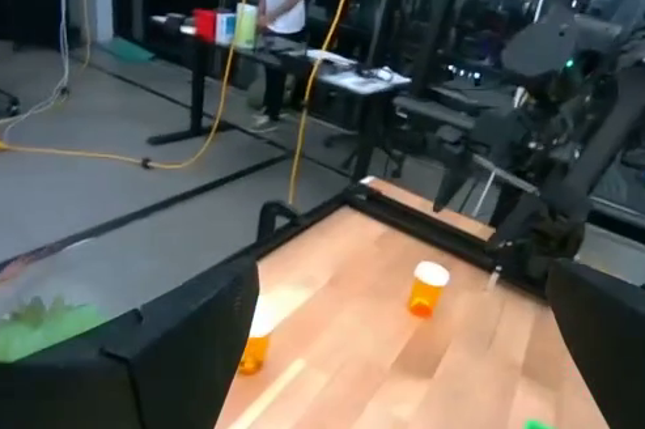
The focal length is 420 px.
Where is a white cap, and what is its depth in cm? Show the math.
Pixel: (432, 274)
Edges: (416, 266), (448, 281)
Span in the image = sqrt((448 - 416)**2 + (281 - 266)**2) = 35 px
Real span ~ 4.8 cm
Distance = focal length * real span / span in the image = 420 * 4.8 / 35 = 57.6 cm
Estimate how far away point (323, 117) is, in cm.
372.9
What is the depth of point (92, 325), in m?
0.271
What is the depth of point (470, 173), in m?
0.504
